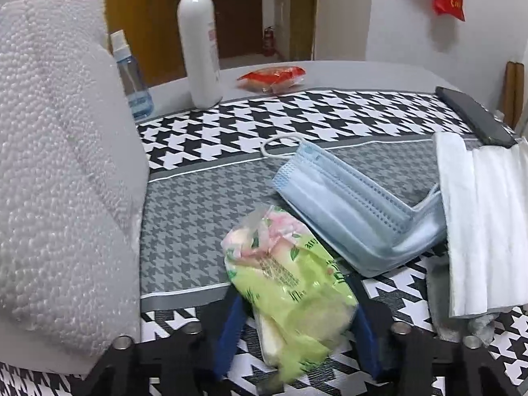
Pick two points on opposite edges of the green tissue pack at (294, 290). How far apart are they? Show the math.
Real size ≈ 4.2 cm
Endpoints: (248, 303), (343, 277)
Size in pixels = √((343 - 248)² + (303 - 277)²) = 98 px
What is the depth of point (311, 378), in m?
0.10
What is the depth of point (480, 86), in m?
1.29
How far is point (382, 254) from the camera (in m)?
0.12
